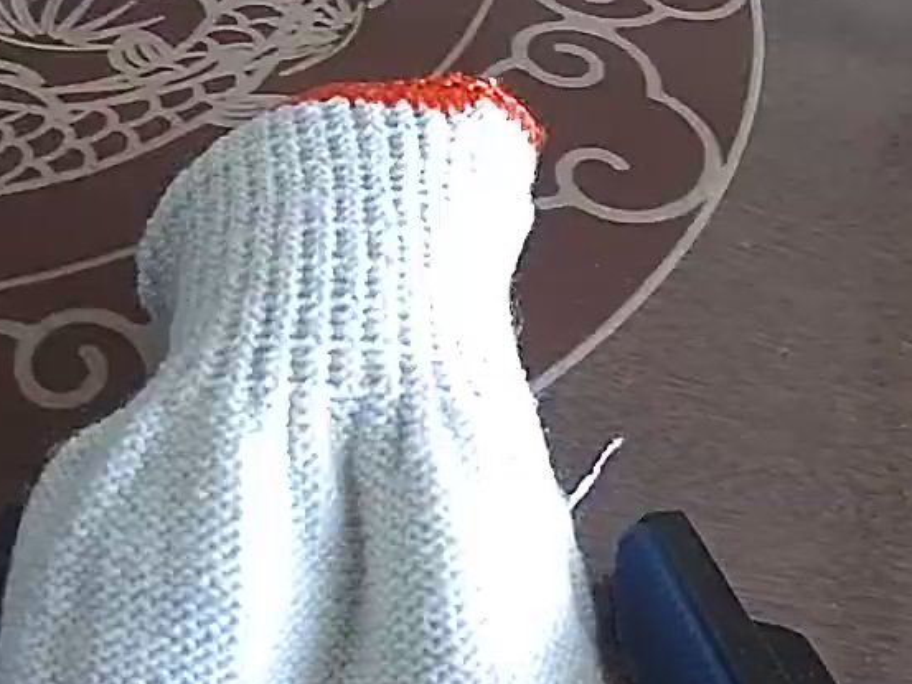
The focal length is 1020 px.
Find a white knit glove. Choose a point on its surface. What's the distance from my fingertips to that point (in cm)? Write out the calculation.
Where the fingertips would meet: at (341, 545), depth ≈ 12.9 cm
White knit glove: at (296, 641), depth ≈ 8.8 cm
Ahead = object depth − fingertip depth = 8.8 − 12.9 = -4.1 cm
Right of the fingertips ≈ -0.4 cm
Down from the fingertips ≈ -0.2 cm
Straight-line distance = √(ahead² + right² + down²) = √((-4.1)² + (-0.4)² + (-0.2)²) = 4.1 cm
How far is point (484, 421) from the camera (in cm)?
10.1
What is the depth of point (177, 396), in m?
0.101
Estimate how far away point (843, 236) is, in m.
0.159
